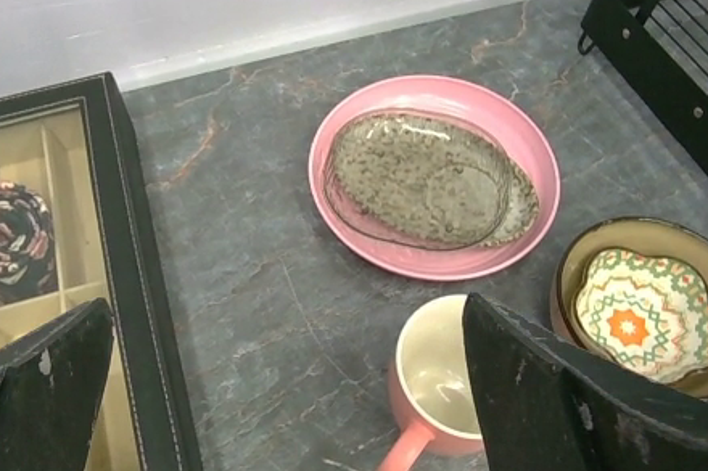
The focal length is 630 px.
The distance from the camera to the patterned bowl at (641, 306) comes out to forty-five centimetres.
Between the dish rack at (697, 31) and the salmon-pink mug at (430, 384), the more distant from the lens is the dish rack.
The real width of the large pink plate at (443, 97) is roughly twenty centimetres.
The range from the camera to the large pink plate at (443, 97) is fifty-five centimetres.
